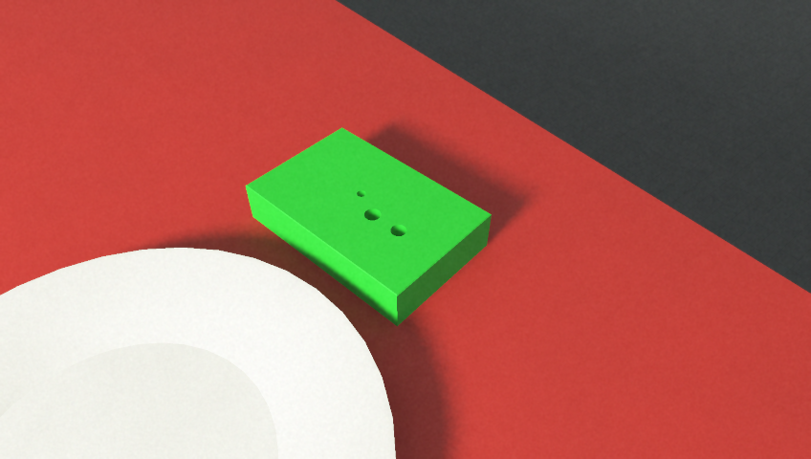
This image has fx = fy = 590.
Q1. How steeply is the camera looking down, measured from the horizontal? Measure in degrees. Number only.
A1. 46

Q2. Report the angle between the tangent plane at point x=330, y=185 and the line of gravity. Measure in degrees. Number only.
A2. 90

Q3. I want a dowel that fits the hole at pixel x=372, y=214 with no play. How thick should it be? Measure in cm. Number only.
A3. 1

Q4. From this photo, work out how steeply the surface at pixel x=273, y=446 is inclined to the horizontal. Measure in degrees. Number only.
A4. 1

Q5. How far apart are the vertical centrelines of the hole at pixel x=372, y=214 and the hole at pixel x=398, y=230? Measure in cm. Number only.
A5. 2

